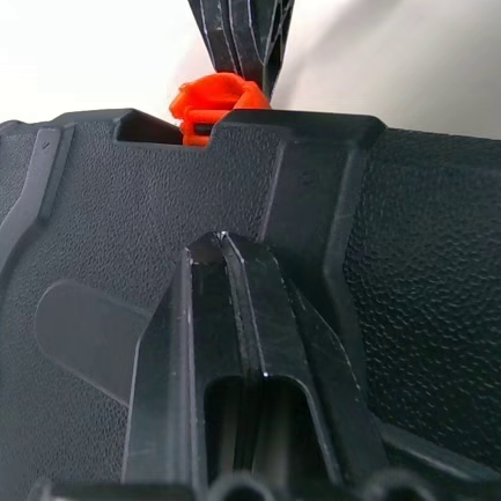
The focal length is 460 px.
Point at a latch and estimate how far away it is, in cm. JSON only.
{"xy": [213, 102], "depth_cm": 13.1}
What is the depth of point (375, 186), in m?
0.091
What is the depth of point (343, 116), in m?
0.098
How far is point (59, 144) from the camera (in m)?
0.145
